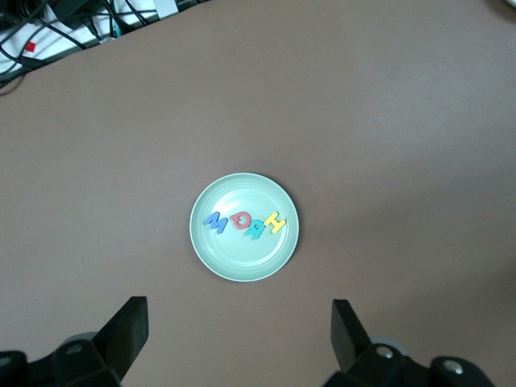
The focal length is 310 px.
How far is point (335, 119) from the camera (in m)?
0.584
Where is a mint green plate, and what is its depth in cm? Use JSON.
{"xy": [237, 254], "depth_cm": 59.1}
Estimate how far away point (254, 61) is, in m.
0.587
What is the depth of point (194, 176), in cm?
59.6
